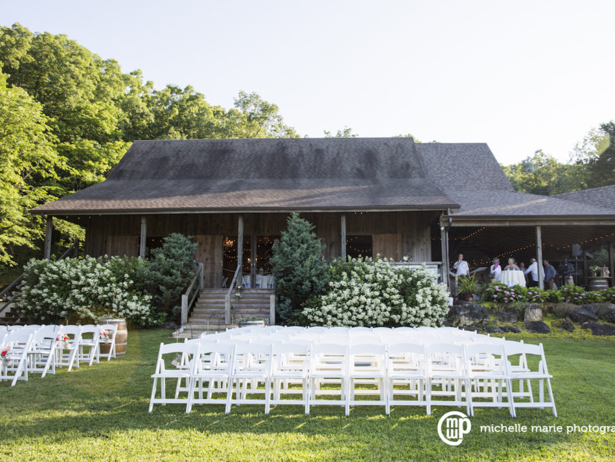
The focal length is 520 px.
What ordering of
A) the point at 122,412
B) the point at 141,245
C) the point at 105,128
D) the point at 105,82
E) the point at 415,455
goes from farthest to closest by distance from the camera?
the point at 105,82, the point at 105,128, the point at 141,245, the point at 122,412, the point at 415,455

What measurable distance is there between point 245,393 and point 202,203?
1087 cm

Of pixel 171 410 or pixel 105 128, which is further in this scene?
pixel 105 128

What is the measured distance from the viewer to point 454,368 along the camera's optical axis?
7.13 metres

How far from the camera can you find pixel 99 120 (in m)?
26.6

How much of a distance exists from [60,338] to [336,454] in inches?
267

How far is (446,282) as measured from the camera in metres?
16.0

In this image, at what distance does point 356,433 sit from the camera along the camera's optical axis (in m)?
5.47

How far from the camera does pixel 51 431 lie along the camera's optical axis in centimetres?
553

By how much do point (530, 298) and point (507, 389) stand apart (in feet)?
32.2

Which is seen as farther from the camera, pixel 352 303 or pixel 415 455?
pixel 352 303

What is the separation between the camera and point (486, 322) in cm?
1432

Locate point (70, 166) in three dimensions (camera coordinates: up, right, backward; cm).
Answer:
(310, -1139, -2528)

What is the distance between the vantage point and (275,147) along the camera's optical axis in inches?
866

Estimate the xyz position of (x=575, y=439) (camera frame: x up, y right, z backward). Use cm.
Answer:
(-214, 276, -535)

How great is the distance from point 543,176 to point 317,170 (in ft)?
116

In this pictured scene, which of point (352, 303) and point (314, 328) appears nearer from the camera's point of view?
point (314, 328)

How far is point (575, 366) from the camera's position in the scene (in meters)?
9.55

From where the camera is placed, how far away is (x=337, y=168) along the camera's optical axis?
20.6 metres

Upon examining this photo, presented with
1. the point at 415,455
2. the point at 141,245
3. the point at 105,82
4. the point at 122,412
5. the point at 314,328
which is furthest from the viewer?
the point at 105,82

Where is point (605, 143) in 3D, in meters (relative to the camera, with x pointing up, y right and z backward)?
(6.56, 22.45, -39.20)

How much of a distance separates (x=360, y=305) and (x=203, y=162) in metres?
10.1

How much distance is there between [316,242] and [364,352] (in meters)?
9.26
